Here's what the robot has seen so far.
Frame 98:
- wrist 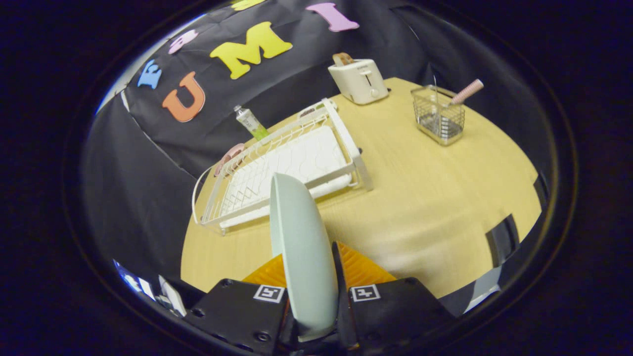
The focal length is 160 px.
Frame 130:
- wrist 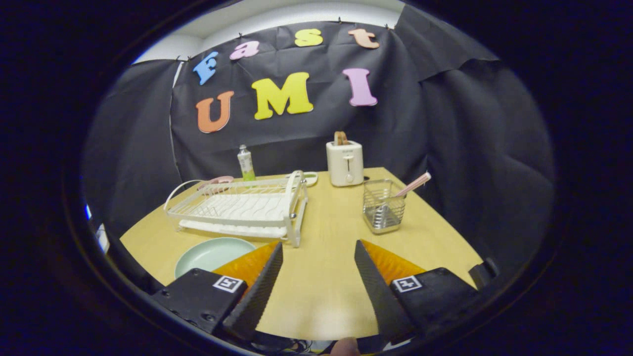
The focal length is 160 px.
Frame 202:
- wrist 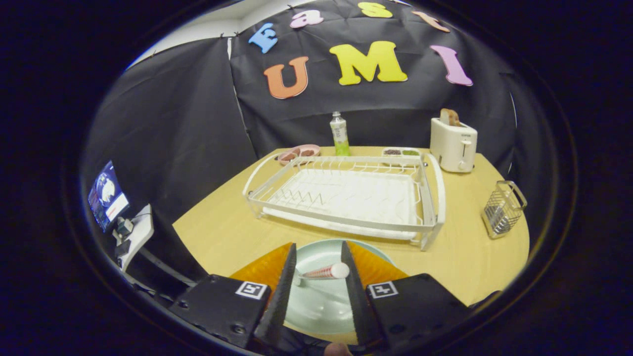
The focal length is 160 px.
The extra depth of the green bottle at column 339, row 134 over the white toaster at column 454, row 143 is 21.7 cm.
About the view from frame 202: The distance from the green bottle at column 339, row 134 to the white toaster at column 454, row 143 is 40.5 cm.
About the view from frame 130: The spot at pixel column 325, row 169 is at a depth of 89.4 cm.
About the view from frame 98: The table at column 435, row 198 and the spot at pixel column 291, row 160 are 33.5 cm apart.
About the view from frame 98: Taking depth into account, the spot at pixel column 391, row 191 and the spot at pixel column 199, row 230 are 62.3 cm apart.
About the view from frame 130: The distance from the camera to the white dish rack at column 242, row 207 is 44.5 cm.
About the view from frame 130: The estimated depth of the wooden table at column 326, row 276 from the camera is 21.0 cm.
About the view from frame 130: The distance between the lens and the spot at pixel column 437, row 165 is 73.5 cm.
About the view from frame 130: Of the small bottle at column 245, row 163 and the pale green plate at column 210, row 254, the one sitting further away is the small bottle.
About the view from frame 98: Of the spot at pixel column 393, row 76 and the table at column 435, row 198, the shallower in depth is the table at column 435, row 198.
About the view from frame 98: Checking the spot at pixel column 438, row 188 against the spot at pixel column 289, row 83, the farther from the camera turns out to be the spot at pixel column 289, row 83.
